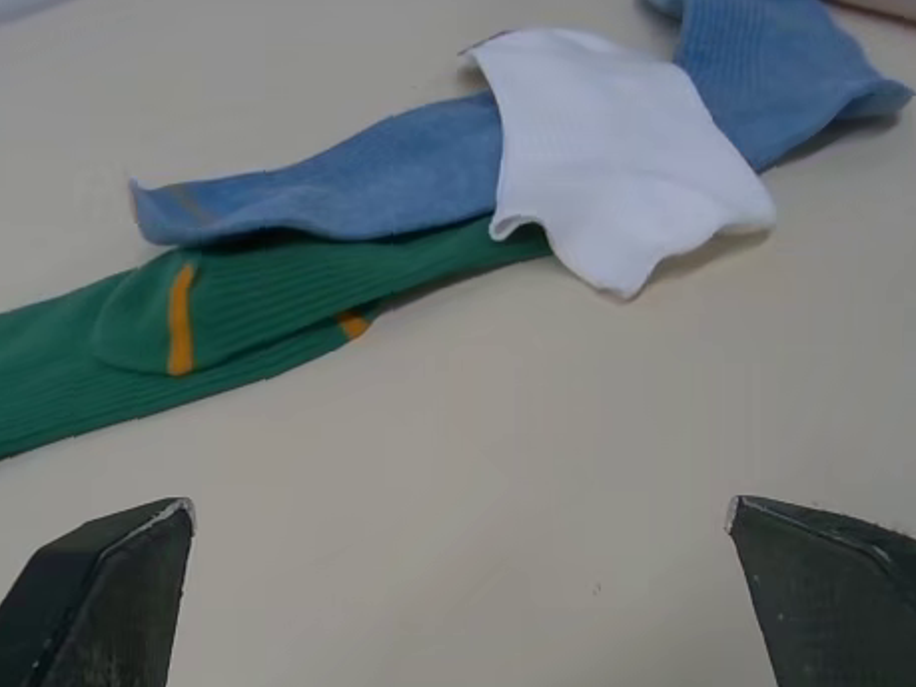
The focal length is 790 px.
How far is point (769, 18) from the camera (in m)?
0.35
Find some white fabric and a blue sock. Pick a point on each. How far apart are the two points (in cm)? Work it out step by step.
White fabric: pixel (621, 166), depth ≈ 28.4 cm
Blue sock: pixel (422, 168), depth ≈ 30.0 cm
Gap across the image ≈ 7.2 cm
Depth gap = 30.0 - 28.4 = 1.6 cm
Total distance = √(gap across the image² + depth gap²) = √(7.2² + 1.6²) = 7.4 cm
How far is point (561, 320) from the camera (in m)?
0.27
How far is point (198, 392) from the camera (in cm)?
25.7
